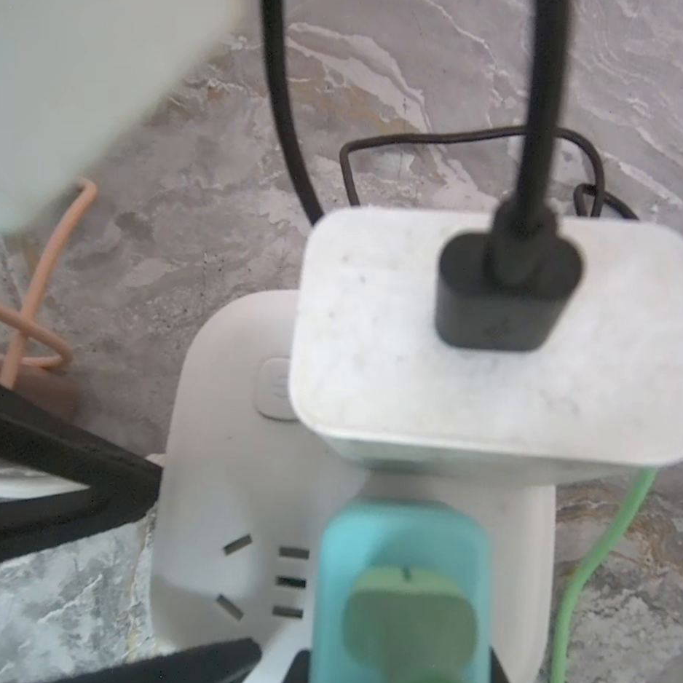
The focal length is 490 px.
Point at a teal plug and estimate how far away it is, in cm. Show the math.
Location: (403, 617)
Endpoints: (310, 656), (488, 668)
Size in the image = √((488 - 310)² + (668 - 656)²) = 178 px
True size ≈ 2.5 cm
Depth = focal length · true size / size in the image = 490 · 2.5 / 178 = 6.9 cm
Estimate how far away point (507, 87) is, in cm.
16.9
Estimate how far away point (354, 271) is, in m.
0.069
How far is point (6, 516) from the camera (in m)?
0.110
